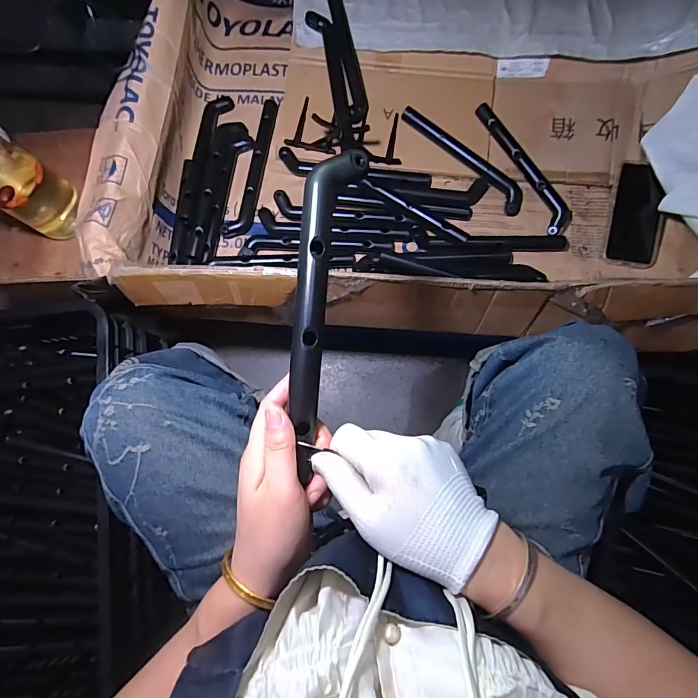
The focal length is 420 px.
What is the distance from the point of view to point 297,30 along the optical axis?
0.695 metres

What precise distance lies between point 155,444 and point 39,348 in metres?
0.462

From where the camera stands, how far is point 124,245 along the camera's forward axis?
577 mm

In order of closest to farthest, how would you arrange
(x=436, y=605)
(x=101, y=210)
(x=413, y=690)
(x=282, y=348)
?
(x=413, y=690) < (x=436, y=605) < (x=101, y=210) < (x=282, y=348)

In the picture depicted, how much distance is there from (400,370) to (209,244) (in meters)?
0.445

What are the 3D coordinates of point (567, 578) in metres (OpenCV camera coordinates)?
(0.149, 0.157, 0.286)

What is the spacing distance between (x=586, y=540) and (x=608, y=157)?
0.577m

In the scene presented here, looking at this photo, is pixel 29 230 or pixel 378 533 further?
pixel 29 230

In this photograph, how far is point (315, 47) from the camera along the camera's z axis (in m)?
0.695

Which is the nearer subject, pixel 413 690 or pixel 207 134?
pixel 413 690

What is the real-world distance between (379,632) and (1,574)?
660 millimetres

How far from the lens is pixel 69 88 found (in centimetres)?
101.8

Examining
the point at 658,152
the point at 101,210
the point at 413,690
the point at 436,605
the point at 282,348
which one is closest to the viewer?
the point at 413,690

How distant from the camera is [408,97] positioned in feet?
2.297

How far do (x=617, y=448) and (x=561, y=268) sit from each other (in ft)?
1.127

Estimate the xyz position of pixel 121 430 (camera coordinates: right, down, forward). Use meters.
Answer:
(-0.227, 0.082, 0.420)

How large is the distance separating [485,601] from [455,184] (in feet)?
2.027

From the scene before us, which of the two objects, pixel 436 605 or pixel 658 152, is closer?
pixel 436 605

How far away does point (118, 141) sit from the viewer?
0.567 meters

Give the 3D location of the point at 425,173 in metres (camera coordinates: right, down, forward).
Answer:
(0.125, -0.289, 0.690)

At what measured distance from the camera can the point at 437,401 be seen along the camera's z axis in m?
0.880

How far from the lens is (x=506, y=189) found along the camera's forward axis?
661 mm

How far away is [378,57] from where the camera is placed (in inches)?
27.57
